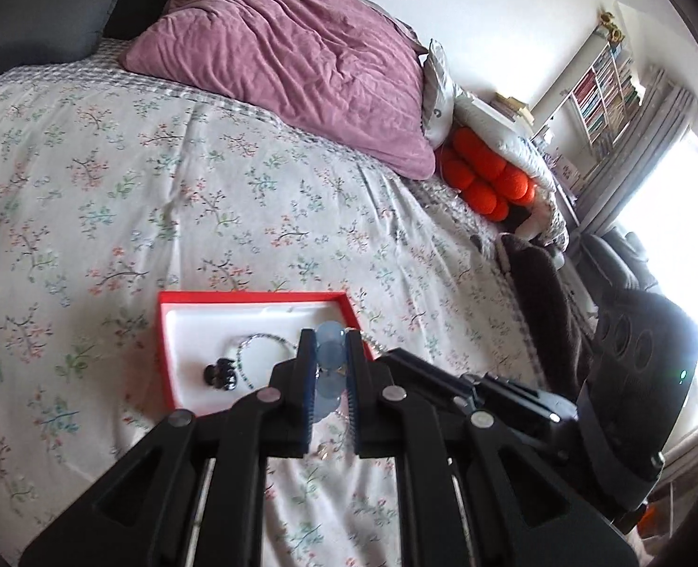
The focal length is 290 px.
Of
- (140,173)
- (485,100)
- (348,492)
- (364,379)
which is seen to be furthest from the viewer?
(485,100)

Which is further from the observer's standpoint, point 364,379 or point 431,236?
point 431,236

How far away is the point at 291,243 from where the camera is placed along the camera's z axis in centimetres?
34.9

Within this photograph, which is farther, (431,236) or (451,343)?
(431,236)

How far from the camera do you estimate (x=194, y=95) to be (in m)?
0.34

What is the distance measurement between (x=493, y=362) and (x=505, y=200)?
0.67 meters

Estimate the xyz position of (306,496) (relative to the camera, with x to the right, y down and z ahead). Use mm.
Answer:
(-32, 181, 194)

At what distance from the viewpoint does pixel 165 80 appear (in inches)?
13.81

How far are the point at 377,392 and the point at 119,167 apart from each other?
0.34m

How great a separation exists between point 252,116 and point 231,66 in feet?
0.43

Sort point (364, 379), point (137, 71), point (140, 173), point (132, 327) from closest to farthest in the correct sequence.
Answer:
1. point (364, 379)
2. point (132, 327)
3. point (140, 173)
4. point (137, 71)

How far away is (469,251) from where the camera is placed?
23.29 inches

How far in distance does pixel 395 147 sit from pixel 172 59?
0.55m

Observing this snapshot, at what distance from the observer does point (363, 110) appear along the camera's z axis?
1.915ft

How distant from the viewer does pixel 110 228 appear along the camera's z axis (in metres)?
0.21

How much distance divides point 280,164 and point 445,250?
35.6cm

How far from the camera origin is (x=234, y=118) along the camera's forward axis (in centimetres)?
37.1

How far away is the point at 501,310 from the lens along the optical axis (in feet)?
1.74

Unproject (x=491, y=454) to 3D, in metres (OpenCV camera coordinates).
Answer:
(0.035, 0.042, 0.055)

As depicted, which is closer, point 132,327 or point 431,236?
point 132,327

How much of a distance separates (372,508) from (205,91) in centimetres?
66.9

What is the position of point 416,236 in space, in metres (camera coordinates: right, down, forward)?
(0.122, -0.084, 0.509)

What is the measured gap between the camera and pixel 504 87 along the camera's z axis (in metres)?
1.11
